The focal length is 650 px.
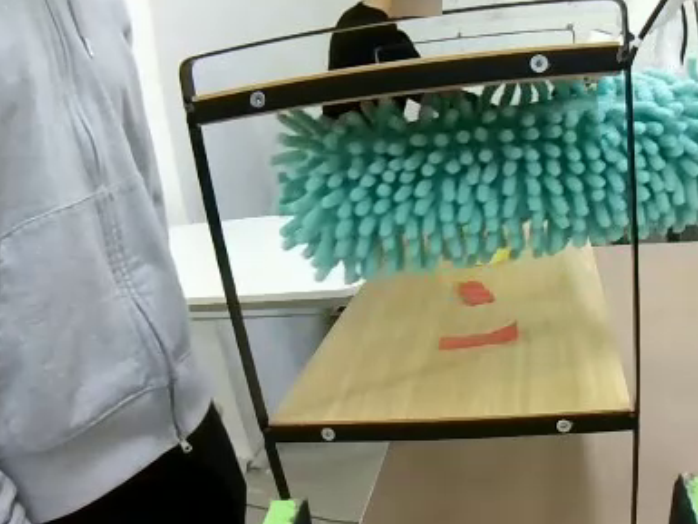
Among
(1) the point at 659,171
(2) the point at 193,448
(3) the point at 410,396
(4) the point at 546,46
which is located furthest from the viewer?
(2) the point at 193,448

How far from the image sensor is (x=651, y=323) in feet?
2.41

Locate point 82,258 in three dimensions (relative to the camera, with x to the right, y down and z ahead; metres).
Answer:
(-0.224, -0.007, 0.522)

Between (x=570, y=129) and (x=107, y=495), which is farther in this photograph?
(x=107, y=495)

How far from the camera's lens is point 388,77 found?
287 mm

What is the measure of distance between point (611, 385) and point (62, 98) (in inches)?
19.32

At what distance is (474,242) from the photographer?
338mm

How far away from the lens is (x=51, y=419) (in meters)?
0.49

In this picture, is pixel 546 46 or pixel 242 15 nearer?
pixel 546 46

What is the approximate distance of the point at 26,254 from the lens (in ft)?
1.57

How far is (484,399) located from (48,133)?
404 millimetres

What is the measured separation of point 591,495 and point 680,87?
1.060 feet

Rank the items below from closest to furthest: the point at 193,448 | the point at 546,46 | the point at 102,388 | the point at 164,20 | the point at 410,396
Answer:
the point at 546,46 < the point at 410,396 < the point at 102,388 < the point at 193,448 < the point at 164,20

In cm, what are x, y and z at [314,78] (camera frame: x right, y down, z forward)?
(-1.7, -8.5, 29.7)

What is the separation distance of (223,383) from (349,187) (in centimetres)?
150.7

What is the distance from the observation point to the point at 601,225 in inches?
12.89

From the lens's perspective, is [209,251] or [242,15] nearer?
[209,251]

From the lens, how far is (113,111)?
1.957 feet

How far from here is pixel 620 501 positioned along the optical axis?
45.4 centimetres

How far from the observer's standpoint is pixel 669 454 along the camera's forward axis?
49.2 centimetres

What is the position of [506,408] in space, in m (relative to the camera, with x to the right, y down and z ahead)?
(0.082, 0.077, 0.329)

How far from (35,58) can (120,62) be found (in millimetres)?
156

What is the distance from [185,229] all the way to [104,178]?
1.23 meters
